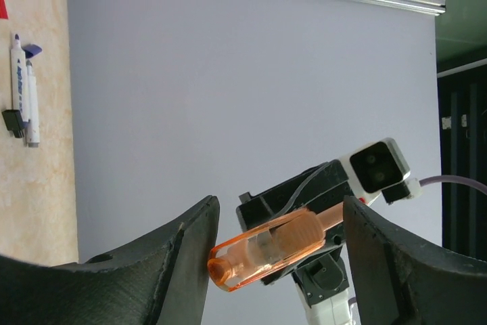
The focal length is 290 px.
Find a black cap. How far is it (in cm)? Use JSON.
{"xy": [13, 122], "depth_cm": 33.8}
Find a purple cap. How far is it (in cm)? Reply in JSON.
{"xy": [32, 49], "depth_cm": 38.4}
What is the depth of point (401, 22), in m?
0.840
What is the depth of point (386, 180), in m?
0.271
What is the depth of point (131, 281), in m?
0.061
